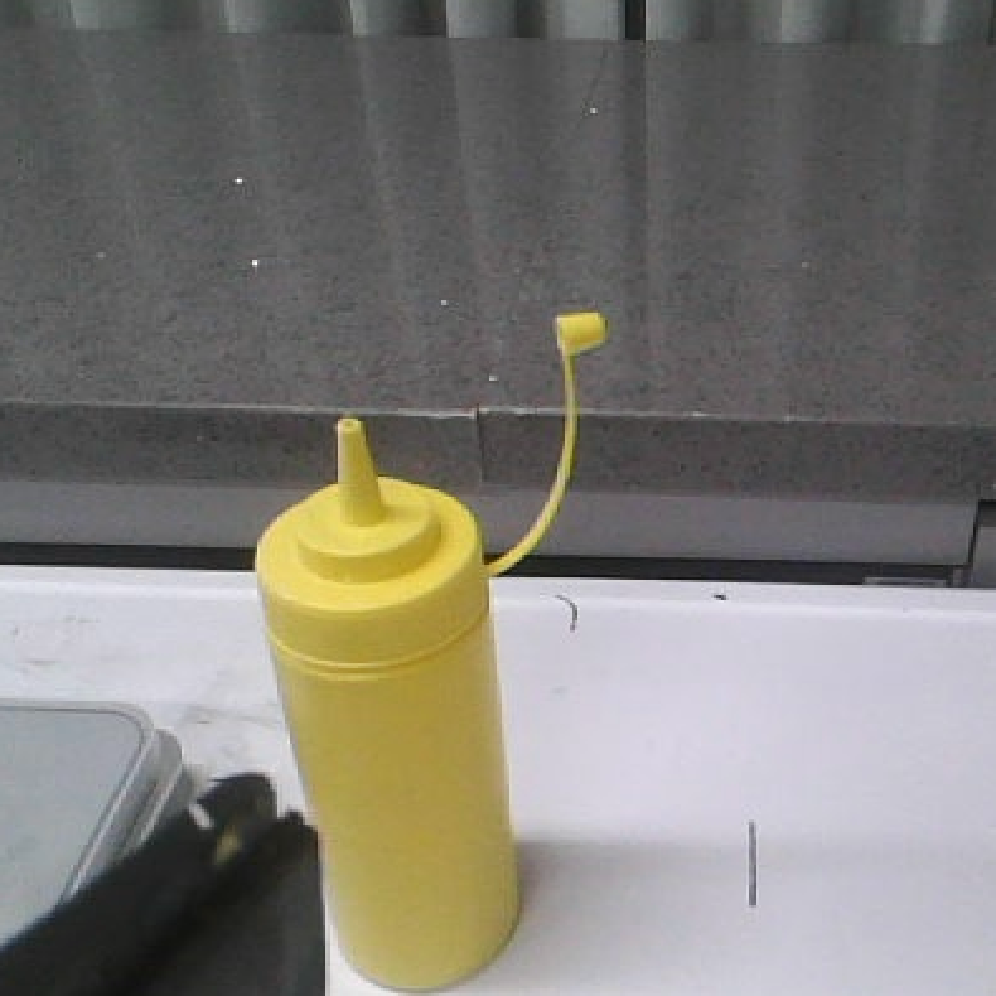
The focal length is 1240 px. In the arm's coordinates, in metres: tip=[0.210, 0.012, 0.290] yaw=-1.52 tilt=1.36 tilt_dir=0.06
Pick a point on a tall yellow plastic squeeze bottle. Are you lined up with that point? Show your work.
Tall yellow plastic squeeze bottle: at (371, 573)
Where the gripper would land if lowered straight down: below the image
Error right in the image ≈ -0.082 m
Error up in the image ≈ 0.183 m
Image right, in the arm's axes = (cos(yaw), sin(yaw)) = (cos(-1.52), sin(-1.52)) = (0.051, -0.999)
Image up, in the arm's axes = (-sin(yaw), cos(yaw)) = (0.999, 0.051)
Move = error right × image right + error up × image up = -0.082 × (0.051, -0.999) + 0.183 × (0.999, 0.051) = (0.179, 0.091) m
Goal = tip + move = (0.210, 0.012) + (0.179, 0.091) = (0.389, 0.103) m
Distance to move = √(0.179² + 0.091²) = 0.201 m
Lined up (within 0.02 m)? 0.201 ≥ 0.02, so no
